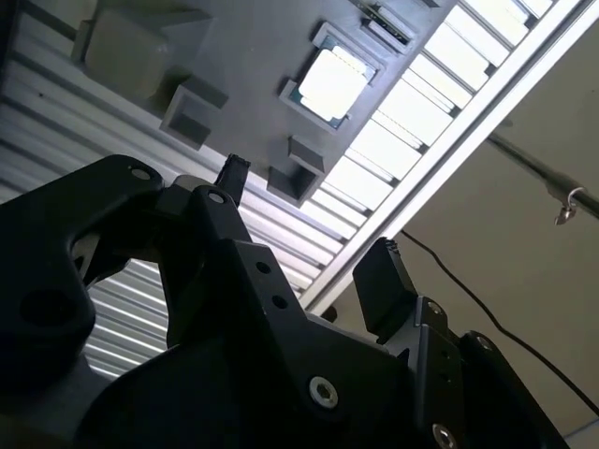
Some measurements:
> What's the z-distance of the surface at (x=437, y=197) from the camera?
Close to 50.0 inches.
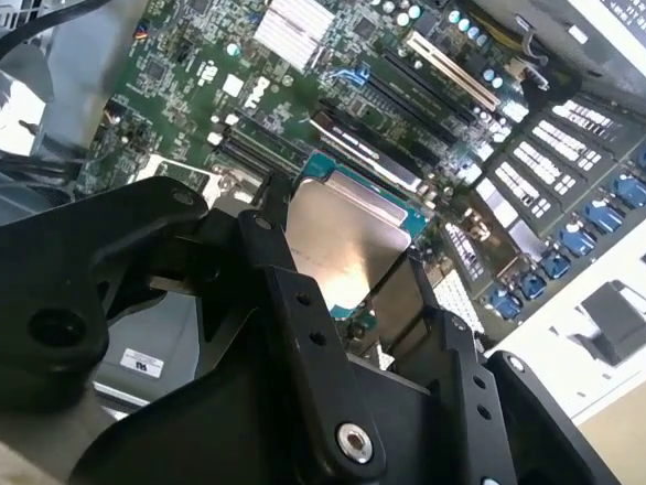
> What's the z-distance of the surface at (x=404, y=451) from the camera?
Close to 2.9 inches.
